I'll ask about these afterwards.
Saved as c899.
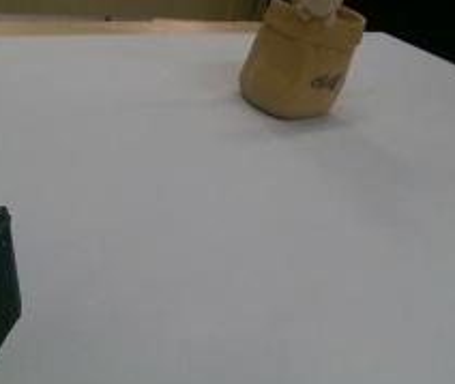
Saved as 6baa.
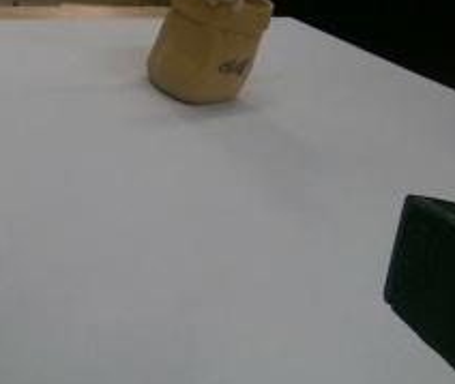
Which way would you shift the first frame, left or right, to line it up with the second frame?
left
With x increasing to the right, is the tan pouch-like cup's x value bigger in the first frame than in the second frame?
yes
